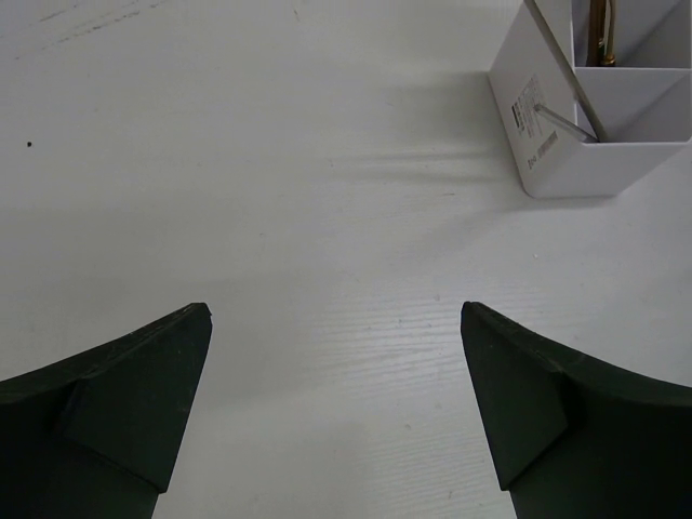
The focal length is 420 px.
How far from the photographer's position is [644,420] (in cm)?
5.7

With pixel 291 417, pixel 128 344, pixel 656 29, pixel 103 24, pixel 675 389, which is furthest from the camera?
pixel 103 24

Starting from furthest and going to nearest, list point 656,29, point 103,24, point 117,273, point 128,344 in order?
point 103,24 > point 656,29 > point 117,273 > point 128,344

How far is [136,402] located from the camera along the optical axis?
0.100 meters

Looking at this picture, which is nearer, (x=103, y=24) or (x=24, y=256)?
(x=24, y=256)

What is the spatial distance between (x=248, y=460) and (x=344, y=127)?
25.9 centimetres

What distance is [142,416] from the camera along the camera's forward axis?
0.103 metres

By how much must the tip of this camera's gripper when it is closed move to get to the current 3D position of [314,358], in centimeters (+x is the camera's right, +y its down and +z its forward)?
(-1.7, 4.4, 12.6)

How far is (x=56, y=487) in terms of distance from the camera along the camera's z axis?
0.074 m

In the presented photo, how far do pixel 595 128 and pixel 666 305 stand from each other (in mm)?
149

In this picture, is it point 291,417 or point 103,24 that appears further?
point 103,24

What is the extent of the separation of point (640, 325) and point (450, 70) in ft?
0.887

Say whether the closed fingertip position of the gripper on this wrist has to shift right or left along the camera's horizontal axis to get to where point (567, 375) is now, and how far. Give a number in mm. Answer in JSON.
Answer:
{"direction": "right", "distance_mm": 47}

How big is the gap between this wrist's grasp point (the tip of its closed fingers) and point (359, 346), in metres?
0.138

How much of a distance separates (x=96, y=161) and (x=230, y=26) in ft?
0.577

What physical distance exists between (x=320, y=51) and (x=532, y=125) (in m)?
0.198

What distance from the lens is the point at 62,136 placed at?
317 mm

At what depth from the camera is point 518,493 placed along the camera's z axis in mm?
102

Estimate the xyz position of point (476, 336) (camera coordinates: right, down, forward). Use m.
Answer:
(0.040, 0.022, 0.133)

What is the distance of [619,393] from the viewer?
0.222 feet

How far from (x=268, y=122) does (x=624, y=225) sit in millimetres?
305

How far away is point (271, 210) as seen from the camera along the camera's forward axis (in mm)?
313

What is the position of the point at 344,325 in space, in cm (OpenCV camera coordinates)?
(-0.3, 4.1, 28.6)

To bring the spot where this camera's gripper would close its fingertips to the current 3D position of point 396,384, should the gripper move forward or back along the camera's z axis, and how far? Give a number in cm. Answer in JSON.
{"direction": "forward", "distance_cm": 12.5}

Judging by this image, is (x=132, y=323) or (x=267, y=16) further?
(x=267, y=16)

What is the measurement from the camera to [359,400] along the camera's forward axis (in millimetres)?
268

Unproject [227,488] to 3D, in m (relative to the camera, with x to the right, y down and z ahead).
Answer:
(-0.070, 0.128, 0.240)
